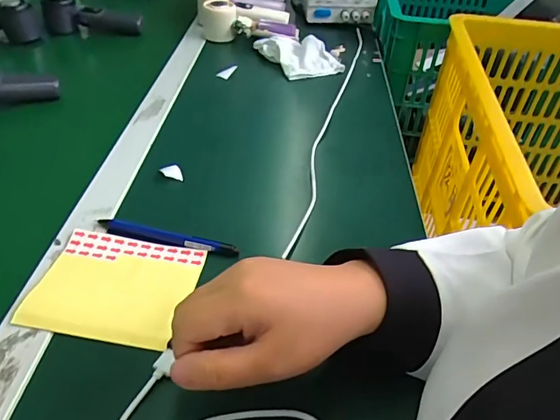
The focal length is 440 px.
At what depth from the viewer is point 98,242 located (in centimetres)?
39.1

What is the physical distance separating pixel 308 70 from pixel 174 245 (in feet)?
1.275

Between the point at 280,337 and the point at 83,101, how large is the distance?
77.5 cm

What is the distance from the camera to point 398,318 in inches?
11.00

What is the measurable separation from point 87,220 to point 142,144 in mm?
188

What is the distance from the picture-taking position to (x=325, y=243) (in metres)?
0.558

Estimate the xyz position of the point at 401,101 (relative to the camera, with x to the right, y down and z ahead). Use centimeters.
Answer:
(22.1, -19.7, 80.6)

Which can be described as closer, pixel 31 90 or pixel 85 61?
pixel 31 90

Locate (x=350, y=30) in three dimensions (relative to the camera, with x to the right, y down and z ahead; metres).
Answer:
(0.132, -0.333, 0.824)

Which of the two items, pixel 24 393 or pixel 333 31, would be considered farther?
pixel 333 31

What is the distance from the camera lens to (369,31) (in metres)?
0.831

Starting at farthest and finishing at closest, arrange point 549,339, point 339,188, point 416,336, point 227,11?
point 227,11 → point 339,188 → point 416,336 → point 549,339

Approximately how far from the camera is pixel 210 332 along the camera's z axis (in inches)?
9.14

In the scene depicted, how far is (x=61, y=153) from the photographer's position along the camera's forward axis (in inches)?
29.64

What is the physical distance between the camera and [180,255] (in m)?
0.390

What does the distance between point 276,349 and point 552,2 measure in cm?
112.4

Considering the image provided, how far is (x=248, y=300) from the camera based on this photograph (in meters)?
0.229

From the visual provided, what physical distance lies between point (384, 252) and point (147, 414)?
0.185m

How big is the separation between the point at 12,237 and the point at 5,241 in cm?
1.1

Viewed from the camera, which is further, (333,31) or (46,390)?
(333,31)

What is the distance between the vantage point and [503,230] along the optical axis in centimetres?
35.5

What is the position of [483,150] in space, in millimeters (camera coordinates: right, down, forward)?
(230, -67, 500)

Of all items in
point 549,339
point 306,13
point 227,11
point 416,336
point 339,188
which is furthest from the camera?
point 306,13
